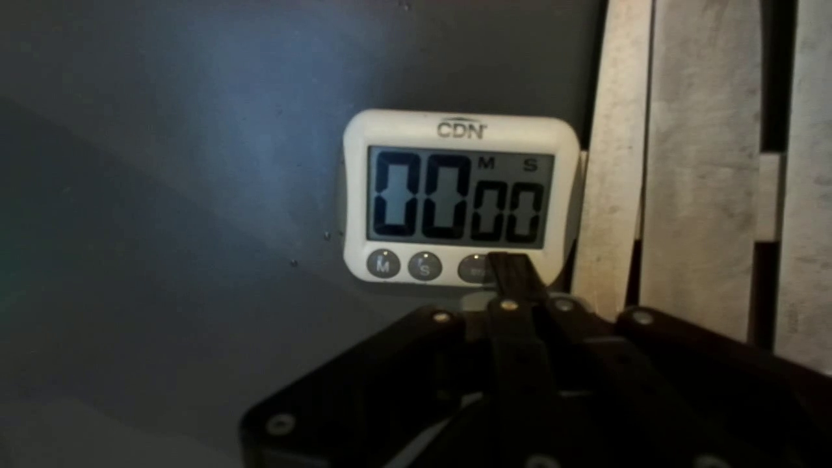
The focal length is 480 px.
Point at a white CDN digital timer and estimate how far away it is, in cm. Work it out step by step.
Position in the image: (457, 181)
Endpoints: (341, 194), (568, 205)
Size in the image = √((568 - 341)² + (205 - 194)²) = 227 px
True size ≈ 7.8 cm
Distance = focal length · true size / size in the image = 480 · 7.8 / 227 = 16.5 cm
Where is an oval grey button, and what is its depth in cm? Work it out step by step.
Position in the image: (426, 265)
Endpoints: (408, 266), (441, 266)
Size in the image = 441 - 408 = 33 px
True size ≈ 1.2 cm
Distance = focal length · true size / size in the image = 480 · 1.2 / 33 = 17.5 cm
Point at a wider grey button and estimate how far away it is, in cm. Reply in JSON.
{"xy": [475, 272], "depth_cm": 17.1}
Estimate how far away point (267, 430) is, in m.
0.083
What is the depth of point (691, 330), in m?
0.115
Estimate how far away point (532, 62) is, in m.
0.175
